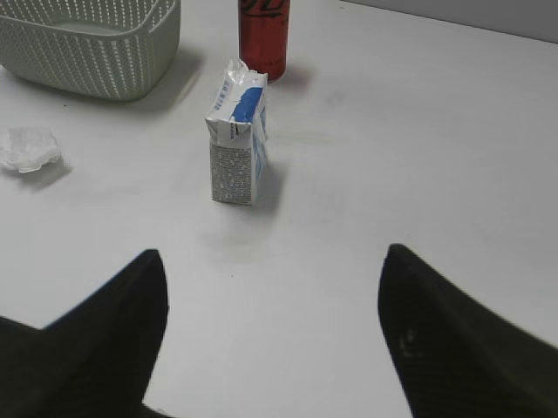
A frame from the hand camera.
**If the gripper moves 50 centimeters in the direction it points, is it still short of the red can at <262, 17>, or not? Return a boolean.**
false

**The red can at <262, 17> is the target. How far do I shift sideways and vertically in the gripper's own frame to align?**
0.7 centimeters left, then 5.5 centimeters up

